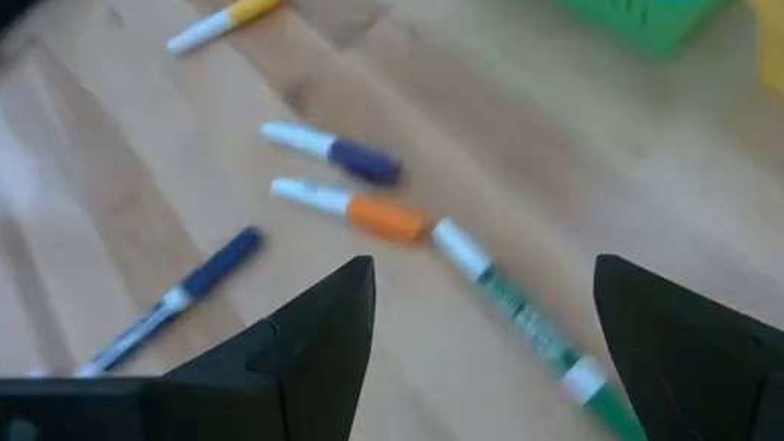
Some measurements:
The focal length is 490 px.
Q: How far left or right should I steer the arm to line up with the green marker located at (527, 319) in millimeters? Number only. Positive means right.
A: 24
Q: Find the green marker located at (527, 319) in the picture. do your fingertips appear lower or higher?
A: higher
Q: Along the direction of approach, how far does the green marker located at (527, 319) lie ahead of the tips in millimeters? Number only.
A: 61
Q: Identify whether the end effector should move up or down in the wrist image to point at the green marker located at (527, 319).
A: down
